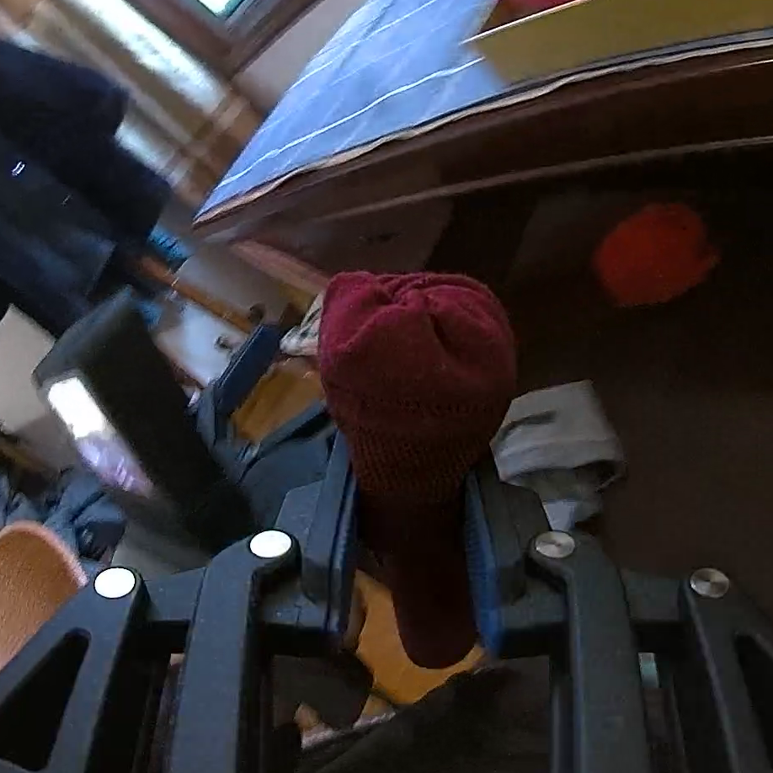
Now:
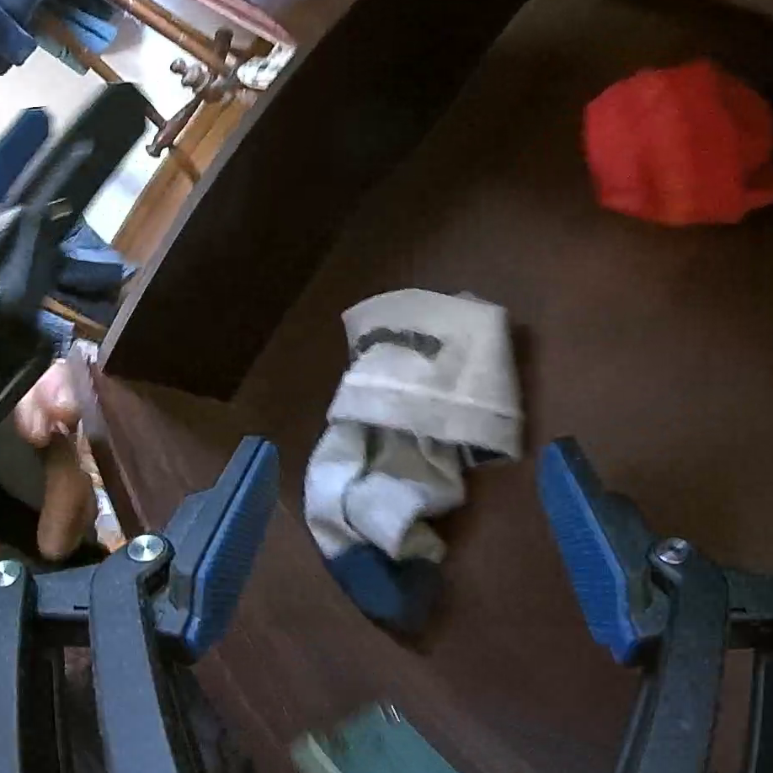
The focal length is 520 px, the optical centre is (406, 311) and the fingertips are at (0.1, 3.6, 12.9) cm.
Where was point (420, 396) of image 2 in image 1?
[552, 445]
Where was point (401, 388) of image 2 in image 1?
[539, 444]
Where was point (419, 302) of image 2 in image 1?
[534, 398]
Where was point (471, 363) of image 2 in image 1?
[577, 416]
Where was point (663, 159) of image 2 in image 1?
[645, 264]
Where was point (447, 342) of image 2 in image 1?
[558, 411]
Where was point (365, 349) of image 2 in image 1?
[506, 436]
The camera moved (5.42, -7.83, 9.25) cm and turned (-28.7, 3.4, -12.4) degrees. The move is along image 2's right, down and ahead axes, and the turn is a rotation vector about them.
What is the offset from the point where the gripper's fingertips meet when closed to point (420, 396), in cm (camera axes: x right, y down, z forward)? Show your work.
Match in image 1: (552, 445)
Lens distortion: small
With the camera's turn undone = (552, 445) rotated by (28.7, -3.4, 12.4) degrees = (514, 206)
Disparity in y = 206 - 396 = -190 px
Pixels from centre = 206 - 311 = -105 px
Depth = (focal length × move down - pixels from centre × move ahead) / disparity = (520 × (-7.83) - (-105) × 9.25) / (-190) = (-4071.6 - (-971.25)) / (-190) = -3100.35 / (-190) = 16.3 cm
Right of the camera = (x - centre x) × depth / focal length = (420 - 406) × 16.3 / 520 = 0.4 cm
Down from the camera = (y - centre y) × depth / focal length = (396 - 311) × 16.3 / 520 = 2.7 cm
From the fingertips = (right, down, depth) - fingertips = (0.4, 2.7, 16.3) - (0.1, 3.6, 12.9) = (0.3, -0.9, 3.4) cm
Would the fingertips close on that exact spot? no
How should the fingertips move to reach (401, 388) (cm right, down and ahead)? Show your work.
Match in image 1: (539, 444)
Lens distortion: small
With the camera's turn undone = (539, 444) rotated by (28.7, -3.4, 12.4) degrees = (502, 202)
Disparity in y = 202 - 388 = -186 px
Pixels from centre = 202 - 311 = -109 px
Depth = (focal length × move down - pixels from centre × move ahead) / disparity = (520 × (-7.83) - (-109) × 9.25) / (-186) = (-4071.6 - (-1008.25)) / (-186) = -3063.35 / (-186) = 16.5 cm
Right of the camera = (x - centre x) × depth / focal length = (401 - 406) × 16.5 / 520 = -0.2 cm
Down from the camera = (y - centre y) × depth / focal length = (388 - 311) × 16.5 / 520 = 2.4 cm
From the fingertips = (right, down, depth) - fingertips = (-0.2, 2.4, 16.5) - (0.1, 3.6, 12.9) = (-0.3, -1.2, 3.6) cm
Would the fingertips close on that exact spot? no
